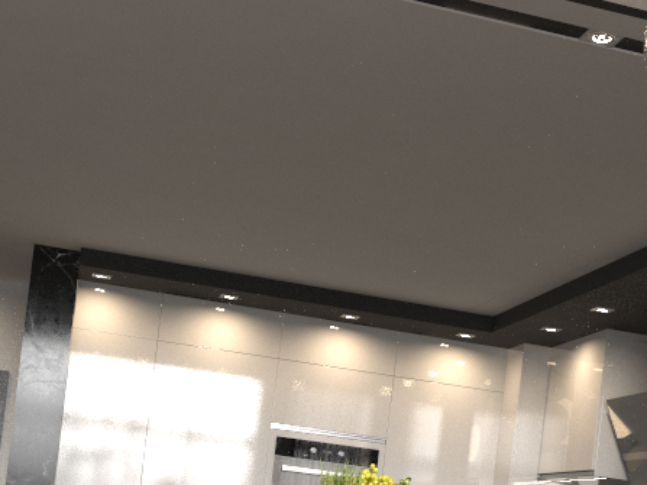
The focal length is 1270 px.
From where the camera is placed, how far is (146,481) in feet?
24.9

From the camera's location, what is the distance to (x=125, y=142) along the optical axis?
5279 millimetres

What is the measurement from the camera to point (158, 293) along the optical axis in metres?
7.84

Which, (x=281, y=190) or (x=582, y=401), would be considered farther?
(x=582, y=401)

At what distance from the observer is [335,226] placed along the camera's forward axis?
20.1 ft

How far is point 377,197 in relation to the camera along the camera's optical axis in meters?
5.55

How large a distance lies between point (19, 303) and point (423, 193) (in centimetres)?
418

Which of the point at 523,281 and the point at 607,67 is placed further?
the point at 523,281

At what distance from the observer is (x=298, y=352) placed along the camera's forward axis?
793 cm

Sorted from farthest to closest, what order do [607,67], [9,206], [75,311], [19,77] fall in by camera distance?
[75,311] > [9,206] > [19,77] > [607,67]

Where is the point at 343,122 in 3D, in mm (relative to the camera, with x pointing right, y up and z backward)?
(76, 407, -4666)

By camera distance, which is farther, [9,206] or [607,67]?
[9,206]

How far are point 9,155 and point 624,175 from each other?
2602 mm

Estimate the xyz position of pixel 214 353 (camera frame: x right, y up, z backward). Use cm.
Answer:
(-66, -68, -783)

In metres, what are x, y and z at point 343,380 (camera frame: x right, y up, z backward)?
(0.12, -0.85, -7.95)

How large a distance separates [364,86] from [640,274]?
6.85ft

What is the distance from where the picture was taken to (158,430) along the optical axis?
7670 mm

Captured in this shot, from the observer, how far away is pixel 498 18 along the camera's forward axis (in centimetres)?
367

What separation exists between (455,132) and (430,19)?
0.92 metres

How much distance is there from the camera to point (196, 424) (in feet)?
25.3

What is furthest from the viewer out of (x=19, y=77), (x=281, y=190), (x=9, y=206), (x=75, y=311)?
(x=75, y=311)

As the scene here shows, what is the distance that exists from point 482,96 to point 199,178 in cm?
176

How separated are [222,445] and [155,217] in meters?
1.85
